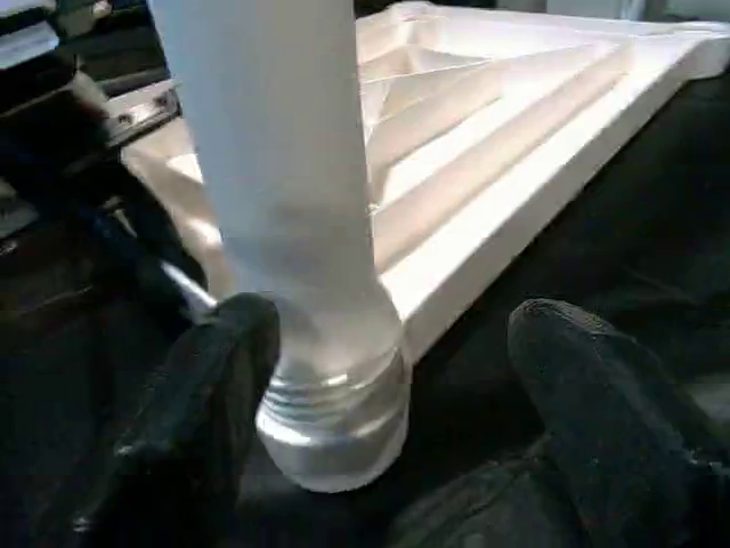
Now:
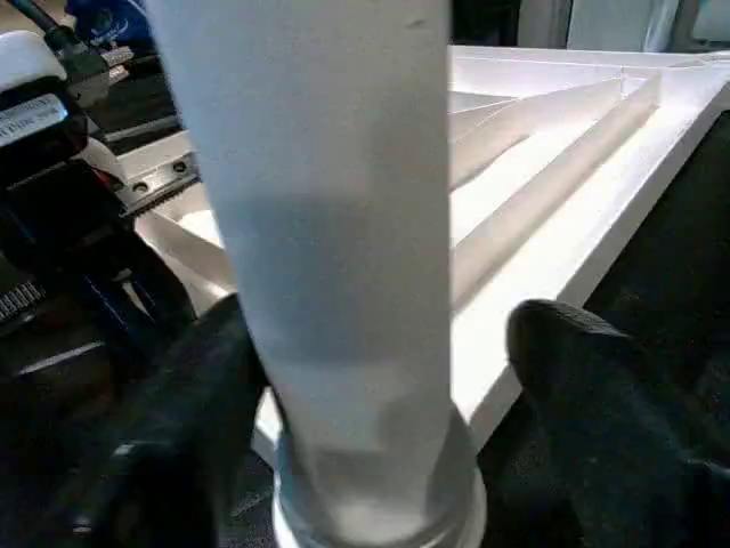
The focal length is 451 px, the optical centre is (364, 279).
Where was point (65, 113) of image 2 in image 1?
[56, 42]
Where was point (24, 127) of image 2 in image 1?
[14, 54]
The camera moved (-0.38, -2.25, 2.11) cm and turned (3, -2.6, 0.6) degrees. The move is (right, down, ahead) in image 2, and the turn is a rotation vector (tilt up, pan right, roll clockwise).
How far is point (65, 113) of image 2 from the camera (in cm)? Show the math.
Same point in image 1: (56, 42)
Lens distortion: small
With the camera's turn undone = (56, 42) rotated by (-3, 2.6, -0.6) degrees = (90, 81)
Shift in y = 81 - 113 = -32 px
Pixels from centre = 81 - 279 = -198 px
Depth = (focal length * move down - pixels from centre * move ahead) / shift = (451 * (-2.25) - (-198) * 2.11) / (-32) = (-1014.75 - (-417.78)) / (-32) = -596.97 / (-32) = 18.7 cm
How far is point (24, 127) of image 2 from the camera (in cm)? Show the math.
Same point in image 1: (14, 54)
Lens distortion: small
With the camera's turn undone = (14, 54) rotated by (-3, 2.6, -0.6) degrees = (51, 93)
Shift in y = 93 - 127 = -34 px
Pixels from centre = 93 - 279 = -186 px
Depth = (focal length * move down - pixels from centre * move ahead) / shift = (451 * (-2.25) - (-186) * 2.11) / (-34) = (-1014.75 - (-392.46)) / (-34) = -622.29 / (-34) = 18.3 cm
